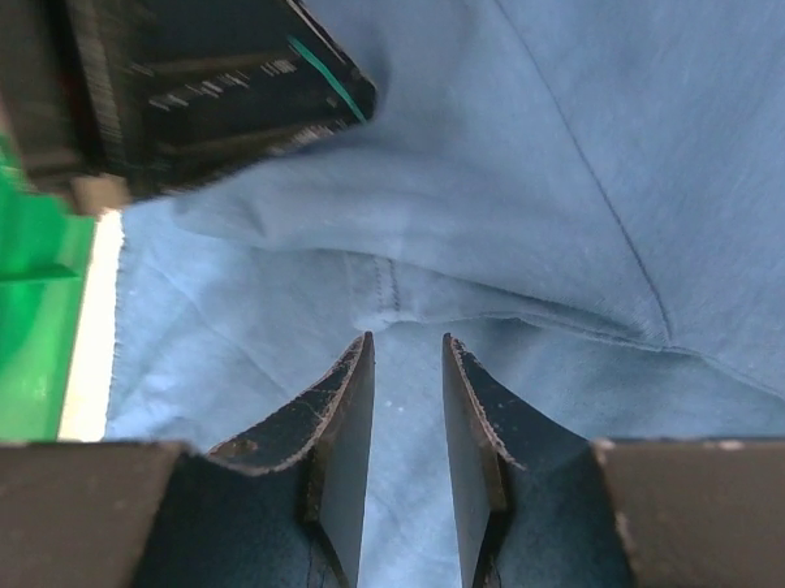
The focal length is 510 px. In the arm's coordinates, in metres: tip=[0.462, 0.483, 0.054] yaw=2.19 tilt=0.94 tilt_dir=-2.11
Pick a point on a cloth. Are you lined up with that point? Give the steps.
Cloth: at (582, 187)
Going straight down, the gripper lands at: (450, 334)
Gap right in the image ≈ 0.044 m
Gap up in the image ≈ 0.047 m
Image right, in the arm's axes = (cos(yaw), sin(yaw)) = (cos(2.19), sin(2.19)) = (-0.580, 0.814)
Image up, in the arm's axes = (-sin(yaw), cos(yaw)) = (-0.814, -0.580)
Move = gap right × image right + gap up × image up = 0.044 × (-0.580, 0.814) + 0.047 × (-0.814, -0.580) = (-0.064, 0.009) m
Goal = tip + move = (0.462, 0.483) + (-0.064, 0.009) = (0.398, 0.492) m
Distance to move = √((-0.064)² + 0.009²) = 0.065 m
Lined up (within 0.02 m)? 0.065 ≥ 0.02, so no
